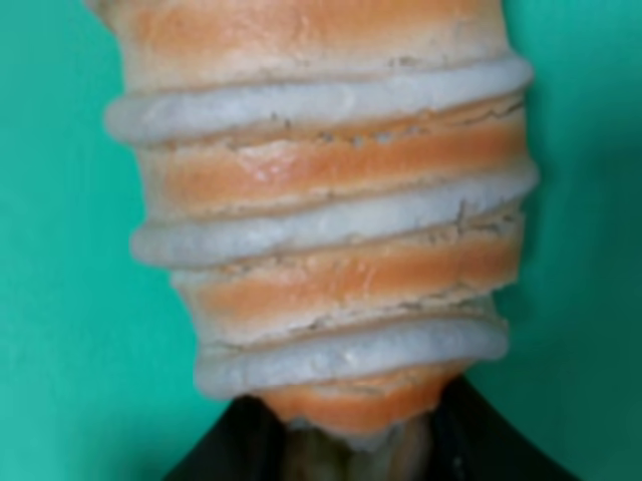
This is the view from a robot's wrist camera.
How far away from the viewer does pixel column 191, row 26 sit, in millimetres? 78 millimetres
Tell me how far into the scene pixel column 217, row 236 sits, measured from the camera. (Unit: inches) 3.2 inches
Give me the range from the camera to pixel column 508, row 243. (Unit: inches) 3.5 inches
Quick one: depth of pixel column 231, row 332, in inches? 3.4 inches
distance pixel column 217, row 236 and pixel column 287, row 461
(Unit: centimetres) 3.7 centimetres
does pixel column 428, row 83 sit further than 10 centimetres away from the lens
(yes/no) No
